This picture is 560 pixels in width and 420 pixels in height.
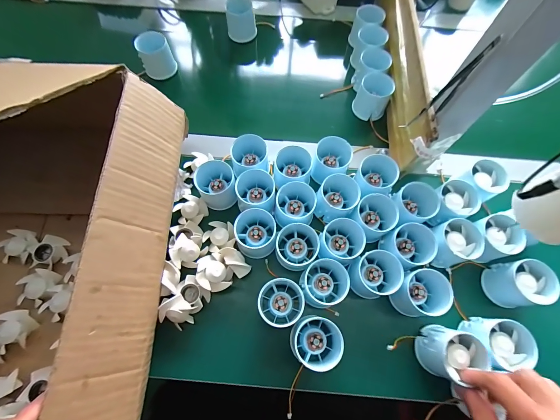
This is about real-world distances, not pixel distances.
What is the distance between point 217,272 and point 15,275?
0.279m

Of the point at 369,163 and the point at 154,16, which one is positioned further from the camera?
the point at 154,16

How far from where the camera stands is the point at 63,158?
1.546ft

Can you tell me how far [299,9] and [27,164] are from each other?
0.588m

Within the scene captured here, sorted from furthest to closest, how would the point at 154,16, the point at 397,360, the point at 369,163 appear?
the point at 154,16, the point at 369,163, the point at 397,360

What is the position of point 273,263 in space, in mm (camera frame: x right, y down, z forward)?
(-9, 72, 365)

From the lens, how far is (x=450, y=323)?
34.6 cm

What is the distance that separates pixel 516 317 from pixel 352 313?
467 mm

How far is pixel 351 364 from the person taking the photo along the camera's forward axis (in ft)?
1.117

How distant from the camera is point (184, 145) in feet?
1.397

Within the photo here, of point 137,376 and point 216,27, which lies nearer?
point 137,376

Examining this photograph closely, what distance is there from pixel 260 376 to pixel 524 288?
1.106 feet

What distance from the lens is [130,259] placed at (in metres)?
0.272

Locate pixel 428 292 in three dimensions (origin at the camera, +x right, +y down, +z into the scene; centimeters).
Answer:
(18.6, 10.4, 34.0)

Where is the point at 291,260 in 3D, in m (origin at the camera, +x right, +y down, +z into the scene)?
(0.015, 0.066, 0.355)

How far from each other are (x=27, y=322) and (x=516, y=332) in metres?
0.557

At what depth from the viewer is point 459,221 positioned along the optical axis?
34.7 centimetres

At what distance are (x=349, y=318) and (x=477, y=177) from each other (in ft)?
0.865

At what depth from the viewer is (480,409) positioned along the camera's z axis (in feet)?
0.822

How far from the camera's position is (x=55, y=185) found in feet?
1.544

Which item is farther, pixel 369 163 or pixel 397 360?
pixel 369 163

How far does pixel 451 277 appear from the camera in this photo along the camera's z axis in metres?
0.363

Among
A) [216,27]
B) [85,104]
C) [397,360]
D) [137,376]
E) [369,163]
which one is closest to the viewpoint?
[137,376]
